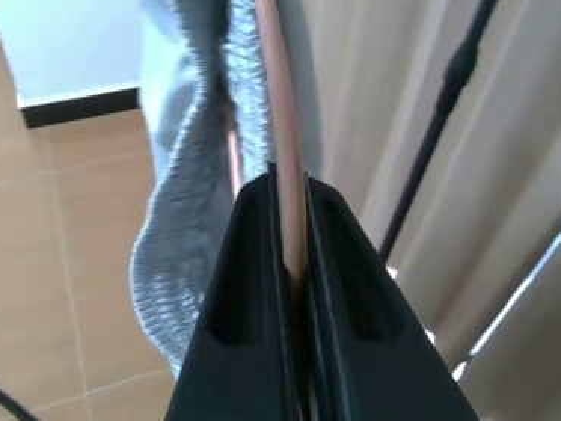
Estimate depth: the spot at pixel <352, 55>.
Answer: 93.8 cm
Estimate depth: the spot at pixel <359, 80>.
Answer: 96.7 cm
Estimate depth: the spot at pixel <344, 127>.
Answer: 106.9 cm
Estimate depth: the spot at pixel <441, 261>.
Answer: 91.7 cm
